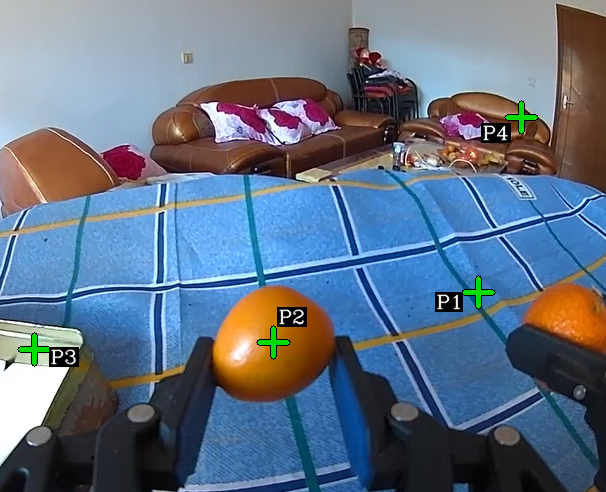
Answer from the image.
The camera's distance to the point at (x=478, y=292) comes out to 0.26 m.
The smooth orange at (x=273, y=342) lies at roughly 0.10 m from the camera.
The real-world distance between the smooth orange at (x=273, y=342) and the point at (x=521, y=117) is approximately 3.82 m.
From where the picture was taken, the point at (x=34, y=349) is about 0.17 m away.
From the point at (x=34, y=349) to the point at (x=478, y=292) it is 0.32 m.
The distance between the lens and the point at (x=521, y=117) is 2.89 m.
